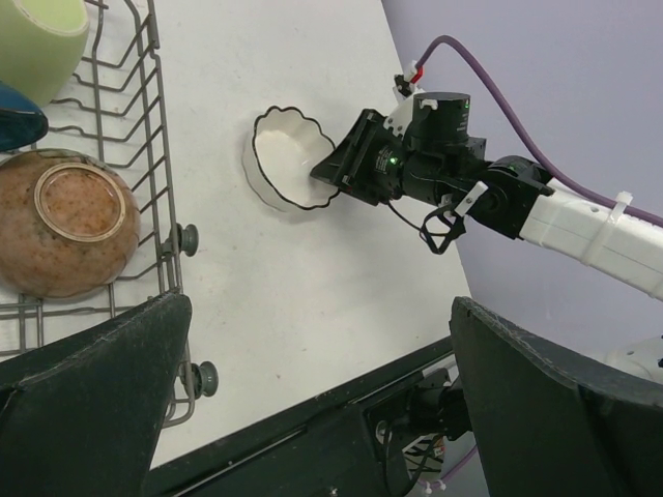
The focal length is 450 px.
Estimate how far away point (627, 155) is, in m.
0.68
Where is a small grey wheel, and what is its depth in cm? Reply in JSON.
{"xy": [205, 375], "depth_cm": 36.8}
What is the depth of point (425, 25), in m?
0.90
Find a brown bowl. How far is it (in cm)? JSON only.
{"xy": [53, 216], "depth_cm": 33.0}
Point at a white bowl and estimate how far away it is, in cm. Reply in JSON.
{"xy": [288, 144], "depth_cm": 61.0}
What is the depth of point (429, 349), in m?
0.71
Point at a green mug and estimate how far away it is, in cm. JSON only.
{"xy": [17, 38], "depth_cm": 32.7}
